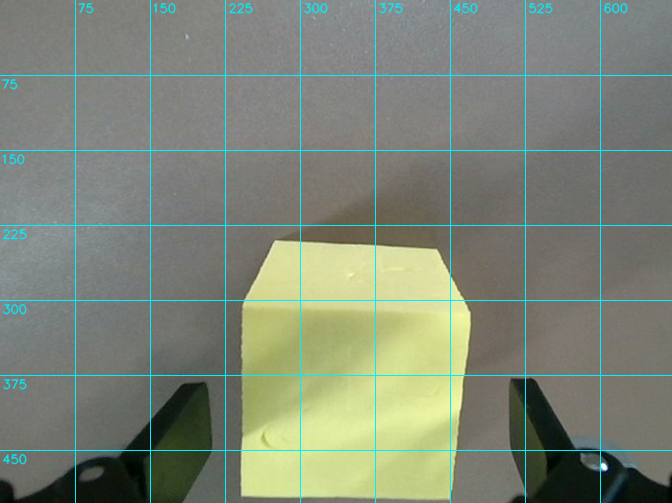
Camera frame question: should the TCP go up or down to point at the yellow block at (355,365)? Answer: up
